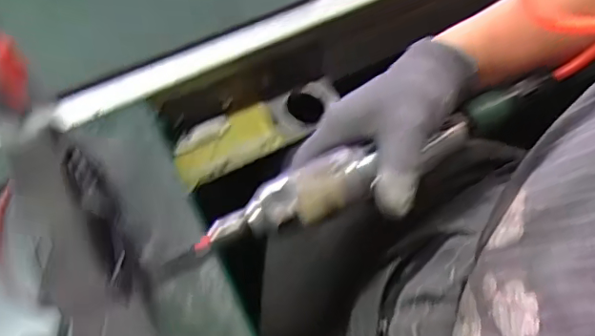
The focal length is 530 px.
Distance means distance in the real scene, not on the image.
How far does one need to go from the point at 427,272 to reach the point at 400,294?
28mm

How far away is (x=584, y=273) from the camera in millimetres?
254

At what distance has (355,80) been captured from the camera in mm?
549

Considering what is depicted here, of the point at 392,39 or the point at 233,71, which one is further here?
the point at 392,39

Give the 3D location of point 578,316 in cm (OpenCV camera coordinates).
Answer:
(13.0, 6.9, 24.7)

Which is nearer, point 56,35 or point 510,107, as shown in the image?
point 510,107

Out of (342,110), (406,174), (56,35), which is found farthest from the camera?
(56,35)

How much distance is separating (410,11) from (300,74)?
11.6 centimetres

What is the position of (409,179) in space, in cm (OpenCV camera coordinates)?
(6.8, 0.7, 32.2)

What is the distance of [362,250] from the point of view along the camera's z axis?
494 mm

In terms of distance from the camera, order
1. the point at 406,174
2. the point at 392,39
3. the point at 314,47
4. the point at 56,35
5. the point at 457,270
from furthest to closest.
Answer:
1. the point at 56,35
2. the point at 392,39
3. the point at 314,47
4. the point at 457,270
5. the point at 406,174

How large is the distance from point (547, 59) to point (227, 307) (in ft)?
0.927

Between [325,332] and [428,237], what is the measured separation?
0.574ft

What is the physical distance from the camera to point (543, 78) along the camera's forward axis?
0.382m

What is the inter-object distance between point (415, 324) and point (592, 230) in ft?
0.610

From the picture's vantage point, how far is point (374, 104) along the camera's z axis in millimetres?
351

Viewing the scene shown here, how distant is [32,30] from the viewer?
1.946ft

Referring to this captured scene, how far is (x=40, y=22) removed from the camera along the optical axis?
582 mm

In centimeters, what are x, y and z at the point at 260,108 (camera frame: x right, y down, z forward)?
(-3.3, -5.4, 48.3)

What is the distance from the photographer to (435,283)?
41.7cm

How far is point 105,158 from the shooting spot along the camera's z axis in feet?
1.150

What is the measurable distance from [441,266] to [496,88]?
5.62 inches

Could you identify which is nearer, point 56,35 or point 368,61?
point 368,61
